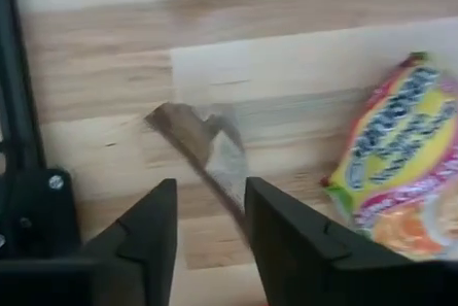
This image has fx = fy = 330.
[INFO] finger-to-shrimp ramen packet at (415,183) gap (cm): 18
